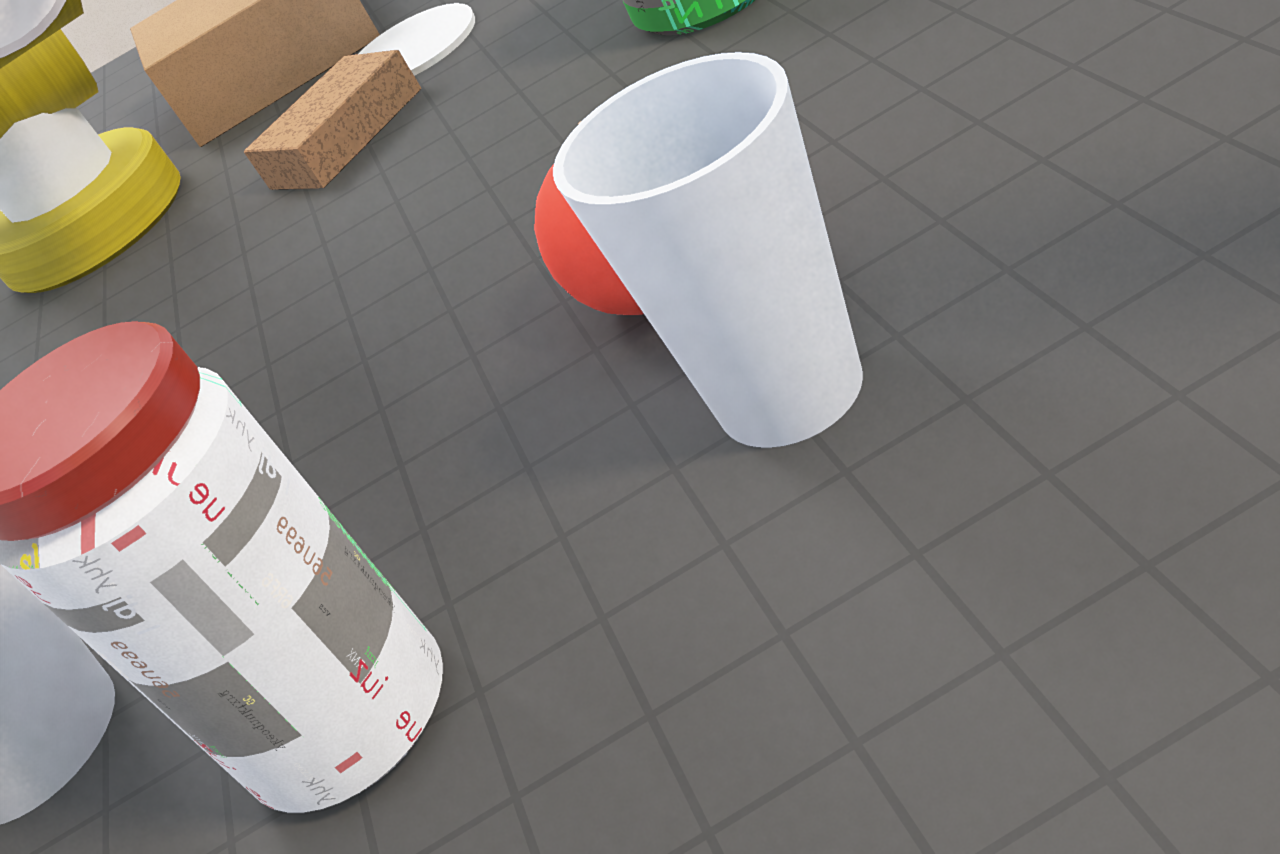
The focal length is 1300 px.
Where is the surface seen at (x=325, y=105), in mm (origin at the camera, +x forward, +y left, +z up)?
(696, 169, 172)

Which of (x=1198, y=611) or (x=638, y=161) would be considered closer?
(x=1198, y=611)

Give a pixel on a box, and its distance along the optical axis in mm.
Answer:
(333, 121), 685 mm

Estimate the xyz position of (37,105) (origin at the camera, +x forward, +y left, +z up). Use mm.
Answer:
(704, 327, 174)

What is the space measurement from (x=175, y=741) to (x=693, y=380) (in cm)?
20.0

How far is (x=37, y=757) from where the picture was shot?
40.8cm

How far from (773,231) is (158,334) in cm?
15.7

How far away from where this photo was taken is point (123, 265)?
0.722 meters

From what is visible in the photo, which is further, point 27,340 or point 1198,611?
point 27,340

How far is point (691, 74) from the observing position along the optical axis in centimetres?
37.3

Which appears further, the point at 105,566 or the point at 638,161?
the point at 638,161

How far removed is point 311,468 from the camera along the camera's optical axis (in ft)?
1.621

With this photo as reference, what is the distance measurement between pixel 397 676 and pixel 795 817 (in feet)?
0.384

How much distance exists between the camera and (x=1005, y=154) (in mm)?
457

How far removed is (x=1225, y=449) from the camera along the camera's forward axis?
0.327 metres

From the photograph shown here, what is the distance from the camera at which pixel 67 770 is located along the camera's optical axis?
0.418 meters

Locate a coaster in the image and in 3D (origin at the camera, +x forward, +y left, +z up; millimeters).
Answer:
[426, 35], at (779, 128, 235)

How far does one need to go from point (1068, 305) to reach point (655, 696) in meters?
0.170

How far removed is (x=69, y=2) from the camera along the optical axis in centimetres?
54.8
